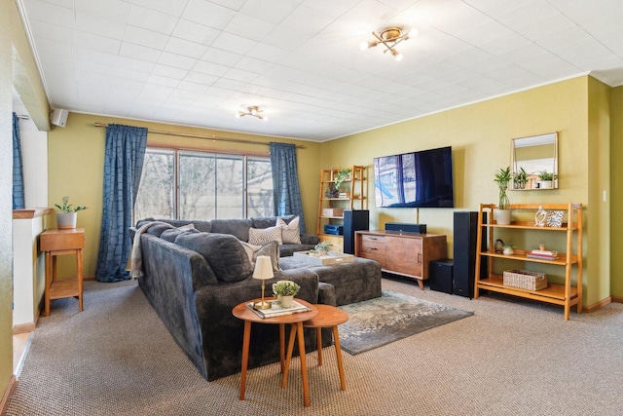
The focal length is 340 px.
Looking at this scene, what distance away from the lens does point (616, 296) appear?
4.01 meters

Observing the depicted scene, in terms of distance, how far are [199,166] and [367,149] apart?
3084mm

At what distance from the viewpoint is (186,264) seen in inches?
90.4

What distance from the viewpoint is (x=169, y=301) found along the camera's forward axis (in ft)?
9.36

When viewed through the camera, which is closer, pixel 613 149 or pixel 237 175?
pixel 613 149

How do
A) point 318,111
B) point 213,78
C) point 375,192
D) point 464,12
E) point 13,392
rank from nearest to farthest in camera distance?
point 13,392
point 464,12
point 213,78
point 318,111
point 375,192

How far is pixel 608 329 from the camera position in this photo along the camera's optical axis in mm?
3141

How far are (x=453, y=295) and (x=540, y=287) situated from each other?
0.95 meters

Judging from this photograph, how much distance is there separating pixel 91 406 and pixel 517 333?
325 cm

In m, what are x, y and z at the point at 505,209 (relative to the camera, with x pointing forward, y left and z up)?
(4.12, -2.33, -0.02)

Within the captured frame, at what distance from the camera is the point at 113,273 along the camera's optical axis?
511 cm

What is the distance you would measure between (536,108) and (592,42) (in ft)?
3.70

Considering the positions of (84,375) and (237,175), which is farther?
(237,175)

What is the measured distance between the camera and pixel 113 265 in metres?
5.14

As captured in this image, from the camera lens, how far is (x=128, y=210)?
532 centimetres

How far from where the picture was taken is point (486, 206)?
4238 mm

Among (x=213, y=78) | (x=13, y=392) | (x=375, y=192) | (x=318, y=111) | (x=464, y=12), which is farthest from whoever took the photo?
(x=375, y=192)

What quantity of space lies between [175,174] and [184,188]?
274mm

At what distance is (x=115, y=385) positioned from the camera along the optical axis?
2.16 metres

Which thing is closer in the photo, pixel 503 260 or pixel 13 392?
pixel 13 392

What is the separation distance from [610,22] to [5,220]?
427 cm

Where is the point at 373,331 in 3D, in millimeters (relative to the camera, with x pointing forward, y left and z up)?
(3033, -546, -1091)

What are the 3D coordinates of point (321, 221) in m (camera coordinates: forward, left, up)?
(7.31, -0.22, -0.29)
